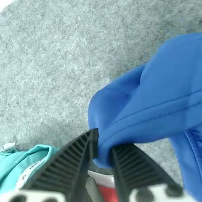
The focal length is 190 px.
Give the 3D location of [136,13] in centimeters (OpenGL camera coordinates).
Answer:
(4.0, 10.1, -21.7)

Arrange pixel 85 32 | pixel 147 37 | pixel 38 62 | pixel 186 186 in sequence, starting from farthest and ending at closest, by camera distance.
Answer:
1. pixel 38 62
2. pixel 85 32
3. pixel 147 37
4. pixel 186 186

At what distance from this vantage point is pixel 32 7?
27.3cm

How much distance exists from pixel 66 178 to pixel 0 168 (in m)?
0.19

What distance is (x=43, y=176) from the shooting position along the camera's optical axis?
8.6cm

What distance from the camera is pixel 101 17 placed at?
234 millimetres

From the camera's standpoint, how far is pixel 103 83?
0.765 feet

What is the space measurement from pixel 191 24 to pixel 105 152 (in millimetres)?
166

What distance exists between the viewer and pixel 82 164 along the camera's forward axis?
9.7 cm

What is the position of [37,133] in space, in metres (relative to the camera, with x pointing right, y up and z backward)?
(-0.088, -0.046, -0.271)

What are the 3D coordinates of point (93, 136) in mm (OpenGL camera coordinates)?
(-5, -22, -120)

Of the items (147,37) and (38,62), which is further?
(38,62)

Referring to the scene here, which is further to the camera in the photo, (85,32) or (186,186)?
(85,32)

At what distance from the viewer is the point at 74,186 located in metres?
0.08

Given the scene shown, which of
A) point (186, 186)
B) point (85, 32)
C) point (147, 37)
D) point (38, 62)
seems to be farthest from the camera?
point (38, 62)

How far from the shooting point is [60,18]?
257 mm

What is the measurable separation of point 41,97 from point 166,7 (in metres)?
0.19

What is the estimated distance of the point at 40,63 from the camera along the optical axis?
0.27 meters

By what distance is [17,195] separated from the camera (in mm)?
74

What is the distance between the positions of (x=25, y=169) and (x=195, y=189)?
0.539 ft

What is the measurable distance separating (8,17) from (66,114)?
0.17 metres

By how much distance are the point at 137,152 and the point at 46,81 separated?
0.20 m

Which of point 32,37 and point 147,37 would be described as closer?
point 147,37
